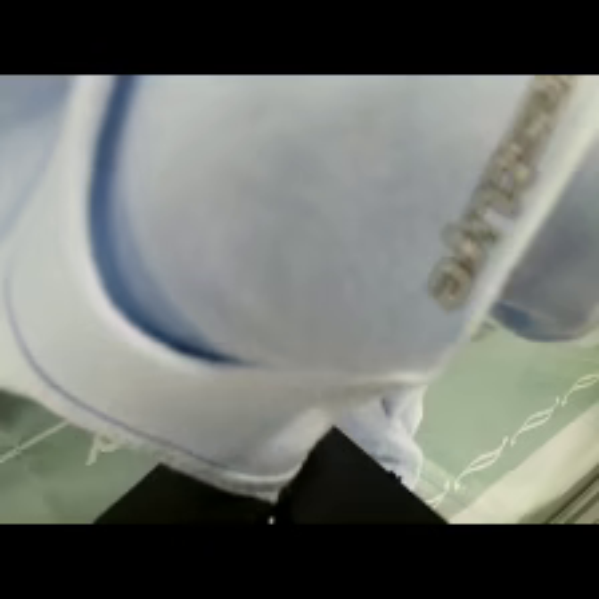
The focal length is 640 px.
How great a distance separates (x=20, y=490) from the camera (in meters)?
0.14

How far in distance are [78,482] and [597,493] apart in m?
0.29

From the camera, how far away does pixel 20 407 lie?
137mm

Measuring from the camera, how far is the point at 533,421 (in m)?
0.28

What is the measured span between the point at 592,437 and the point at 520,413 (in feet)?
0.26

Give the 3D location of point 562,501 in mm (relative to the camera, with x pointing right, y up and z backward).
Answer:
(143, -96, -323)

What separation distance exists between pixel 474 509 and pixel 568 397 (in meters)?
0.07

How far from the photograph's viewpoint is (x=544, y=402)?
277 millimetres

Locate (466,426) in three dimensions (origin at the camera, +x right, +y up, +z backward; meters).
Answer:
(0.072, -0.045, -0.247)

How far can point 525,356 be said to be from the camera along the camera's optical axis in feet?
0.83

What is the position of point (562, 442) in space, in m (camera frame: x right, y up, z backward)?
(0.133, -0.062, -0.301)

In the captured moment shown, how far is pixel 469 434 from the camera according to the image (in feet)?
0.82

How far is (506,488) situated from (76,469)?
203 millimetres

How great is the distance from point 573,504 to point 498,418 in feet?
0.36

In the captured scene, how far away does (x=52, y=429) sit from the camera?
14.4cm

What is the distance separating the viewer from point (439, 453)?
24.4 cm

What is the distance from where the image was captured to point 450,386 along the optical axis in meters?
0.23
